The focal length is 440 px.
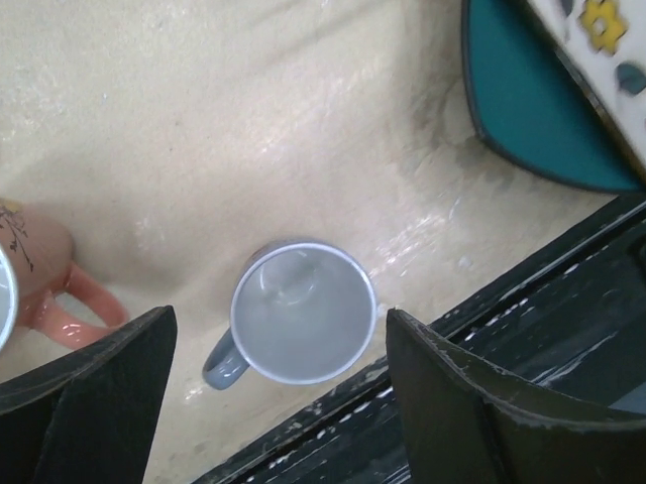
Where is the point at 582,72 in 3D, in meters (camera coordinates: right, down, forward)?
(0.143, -0.094, 0.246)

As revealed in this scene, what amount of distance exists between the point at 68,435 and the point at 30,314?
129 millimetres

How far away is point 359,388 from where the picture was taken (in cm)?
30.9

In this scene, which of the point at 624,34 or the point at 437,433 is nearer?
the point at 437,433

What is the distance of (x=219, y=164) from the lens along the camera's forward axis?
270 mm

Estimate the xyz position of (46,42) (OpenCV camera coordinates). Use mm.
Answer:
(-160, -115, 242)

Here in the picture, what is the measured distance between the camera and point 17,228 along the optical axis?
0.583 feet

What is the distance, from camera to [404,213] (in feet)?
0.975

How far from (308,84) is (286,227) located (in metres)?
0.091

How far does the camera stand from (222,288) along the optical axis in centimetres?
28.1

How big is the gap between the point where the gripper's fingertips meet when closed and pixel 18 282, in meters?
0.108

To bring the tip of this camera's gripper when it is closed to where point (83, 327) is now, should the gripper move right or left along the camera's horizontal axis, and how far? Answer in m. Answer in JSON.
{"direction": "left", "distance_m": 0.094}

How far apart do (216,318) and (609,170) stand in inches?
10.05

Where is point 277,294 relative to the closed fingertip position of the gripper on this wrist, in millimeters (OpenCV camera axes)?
(-16, 10, 141)

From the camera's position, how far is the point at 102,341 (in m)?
0.107

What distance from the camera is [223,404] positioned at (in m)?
0.293

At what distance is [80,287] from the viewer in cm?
23.9

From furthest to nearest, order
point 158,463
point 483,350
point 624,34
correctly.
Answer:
point 483,350 → point 158,463 → point 624,34

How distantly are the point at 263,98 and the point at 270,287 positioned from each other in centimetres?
12.1

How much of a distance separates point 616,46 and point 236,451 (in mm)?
347

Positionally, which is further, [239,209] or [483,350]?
[483,350]

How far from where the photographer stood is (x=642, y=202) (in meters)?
0.330

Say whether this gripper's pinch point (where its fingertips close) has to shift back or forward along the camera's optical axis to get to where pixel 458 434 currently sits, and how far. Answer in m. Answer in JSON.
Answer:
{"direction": "back", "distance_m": 0.064}

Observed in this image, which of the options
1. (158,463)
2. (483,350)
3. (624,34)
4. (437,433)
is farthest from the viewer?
(483,350)

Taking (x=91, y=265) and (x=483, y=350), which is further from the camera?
(x=483, y=350)

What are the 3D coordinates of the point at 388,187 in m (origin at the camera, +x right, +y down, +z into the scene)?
(0.043, -0.037, 0.293)

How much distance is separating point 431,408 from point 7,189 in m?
0.269
